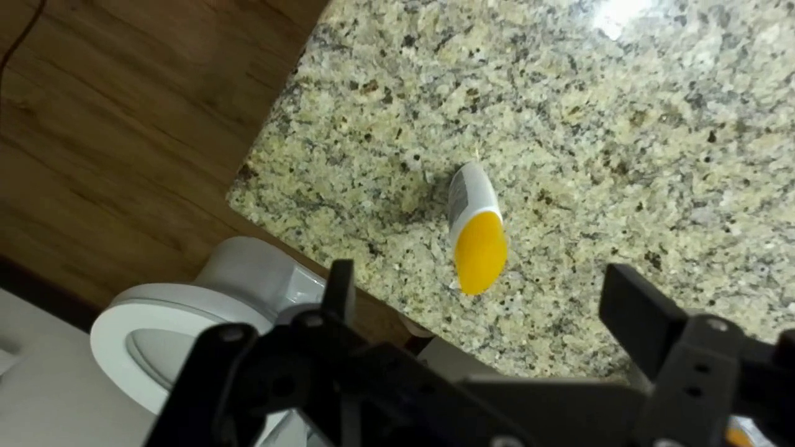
[INFO] the yellow lid located at <481, 244> span across (cm): 3
